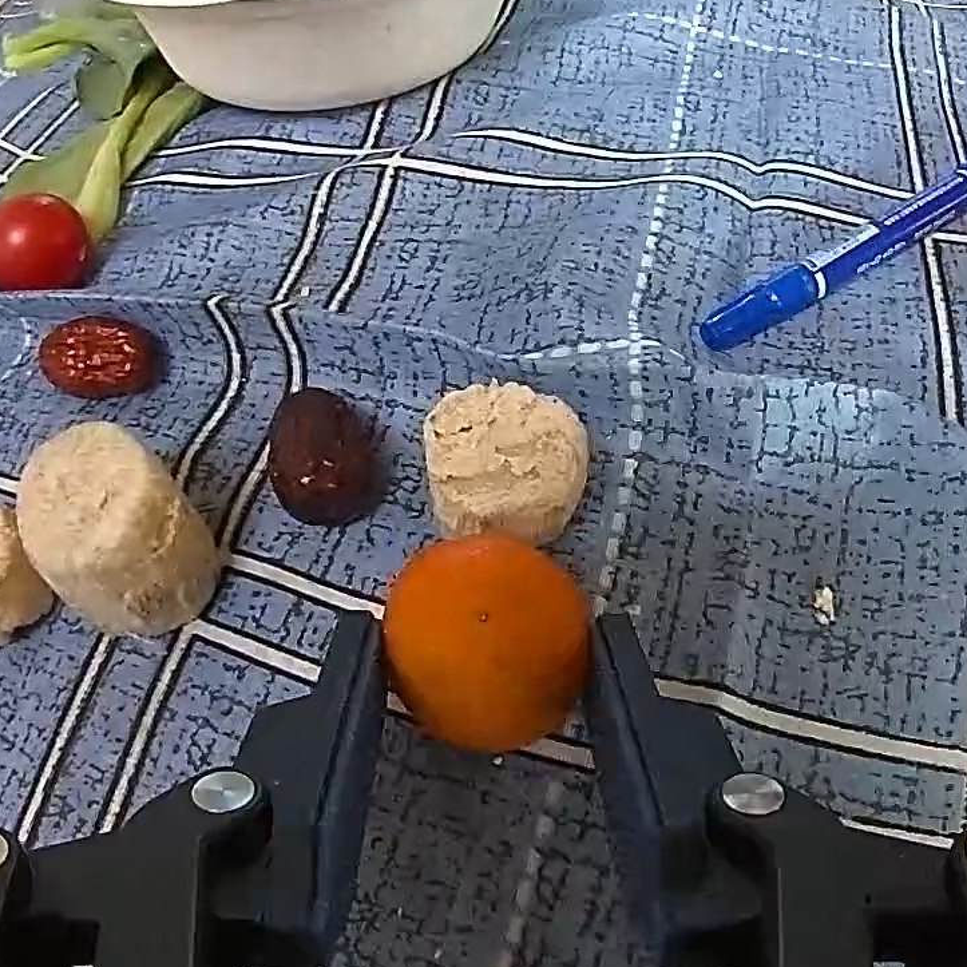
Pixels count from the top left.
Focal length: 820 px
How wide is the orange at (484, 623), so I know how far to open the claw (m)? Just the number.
0.029
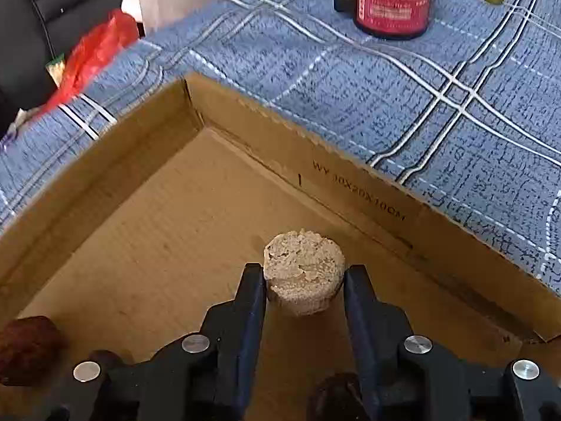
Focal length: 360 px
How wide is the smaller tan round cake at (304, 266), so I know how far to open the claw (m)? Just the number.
0.025
